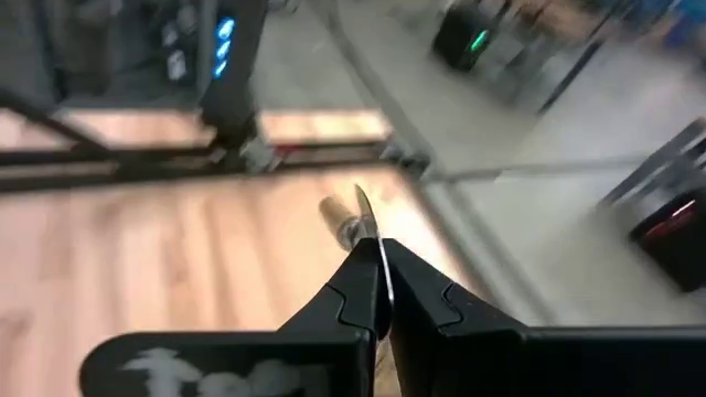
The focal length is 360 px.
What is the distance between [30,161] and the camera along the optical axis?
0.528 meters

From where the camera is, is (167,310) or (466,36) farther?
(466,36)

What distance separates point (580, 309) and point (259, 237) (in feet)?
6.706

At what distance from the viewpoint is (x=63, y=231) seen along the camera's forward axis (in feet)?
1.618

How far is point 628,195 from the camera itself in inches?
113.37

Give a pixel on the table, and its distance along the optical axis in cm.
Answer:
(167, 243), 53.1 cm

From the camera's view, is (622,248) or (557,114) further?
(557,114)

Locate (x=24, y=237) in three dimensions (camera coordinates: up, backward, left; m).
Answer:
(-0.054, -0.470, 0.431)

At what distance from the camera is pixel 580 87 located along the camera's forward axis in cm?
427.5

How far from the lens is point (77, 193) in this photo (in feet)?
1.766

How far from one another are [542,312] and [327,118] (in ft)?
5.316

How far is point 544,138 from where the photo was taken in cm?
337.0

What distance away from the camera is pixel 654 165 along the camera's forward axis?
2471mm

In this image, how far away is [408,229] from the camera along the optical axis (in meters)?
0.721

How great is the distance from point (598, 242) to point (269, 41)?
2.938 meters

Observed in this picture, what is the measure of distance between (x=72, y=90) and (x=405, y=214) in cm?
167.9

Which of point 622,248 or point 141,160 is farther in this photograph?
point 622,248

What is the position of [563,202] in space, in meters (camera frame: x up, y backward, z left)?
(-0.040, -2.697, -1.600)
